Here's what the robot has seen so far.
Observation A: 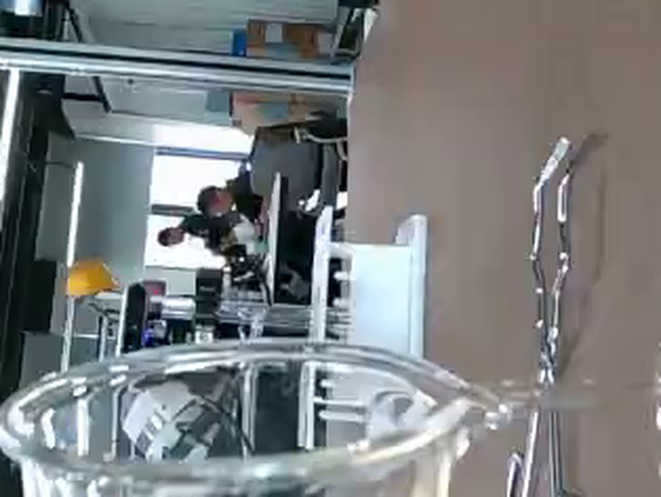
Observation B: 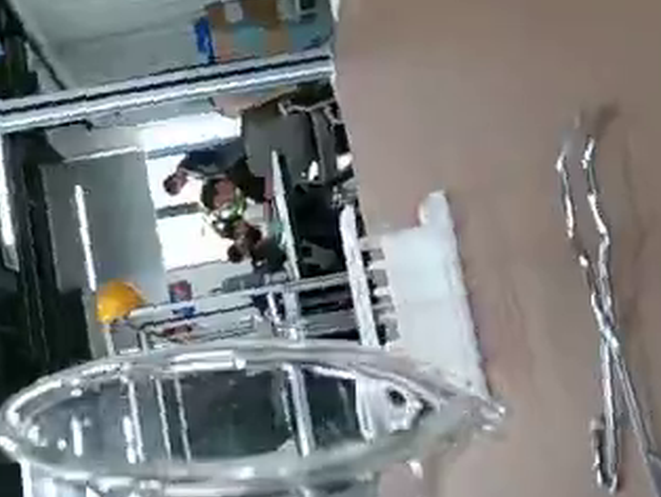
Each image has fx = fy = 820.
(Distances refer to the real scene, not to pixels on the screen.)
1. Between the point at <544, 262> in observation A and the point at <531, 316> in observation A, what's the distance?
3.7 cm
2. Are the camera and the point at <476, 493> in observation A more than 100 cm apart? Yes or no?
no
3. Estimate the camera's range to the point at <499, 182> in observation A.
57.2 cm
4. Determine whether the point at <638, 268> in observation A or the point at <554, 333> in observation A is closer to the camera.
the point at <638, 268> in observation A
